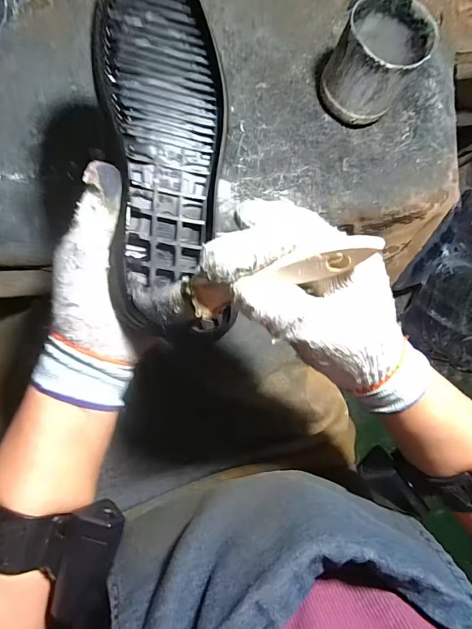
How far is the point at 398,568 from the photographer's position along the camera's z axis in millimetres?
181

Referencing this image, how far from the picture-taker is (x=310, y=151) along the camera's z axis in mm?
462

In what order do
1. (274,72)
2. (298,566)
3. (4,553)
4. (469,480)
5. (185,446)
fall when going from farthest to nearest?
(274,72)
(185,446)
(469,480)
(4,553)
(298,566)

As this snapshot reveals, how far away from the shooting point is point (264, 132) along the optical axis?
459mm

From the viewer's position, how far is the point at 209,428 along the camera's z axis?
434 mm

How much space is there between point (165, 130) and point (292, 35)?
0.32 metres

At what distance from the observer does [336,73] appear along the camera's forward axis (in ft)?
1.42

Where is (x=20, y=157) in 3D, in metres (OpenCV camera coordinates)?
(-0.246, -0.177, 0.410)

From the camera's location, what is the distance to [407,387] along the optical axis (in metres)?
0.25

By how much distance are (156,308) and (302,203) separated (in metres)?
0.29

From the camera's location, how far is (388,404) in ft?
0.84

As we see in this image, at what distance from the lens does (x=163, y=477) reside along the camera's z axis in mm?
385

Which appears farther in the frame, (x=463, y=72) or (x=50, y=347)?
(x=463, y=72)

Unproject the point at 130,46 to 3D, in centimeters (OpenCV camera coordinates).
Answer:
(-7.9, -19.7, 27.8)

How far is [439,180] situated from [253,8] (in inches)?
12.62

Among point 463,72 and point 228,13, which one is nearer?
point 228,13

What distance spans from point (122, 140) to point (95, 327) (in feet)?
0.44

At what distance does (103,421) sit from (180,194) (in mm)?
183

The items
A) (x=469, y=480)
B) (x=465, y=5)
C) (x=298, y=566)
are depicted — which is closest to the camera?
(x=298, y=566)

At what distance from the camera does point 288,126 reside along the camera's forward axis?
46.6 centimetres

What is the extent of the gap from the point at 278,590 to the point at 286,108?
49.3 centimetres

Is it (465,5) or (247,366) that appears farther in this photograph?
(465,5)

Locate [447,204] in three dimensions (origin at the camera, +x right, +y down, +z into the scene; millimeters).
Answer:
(268, -137, 489)
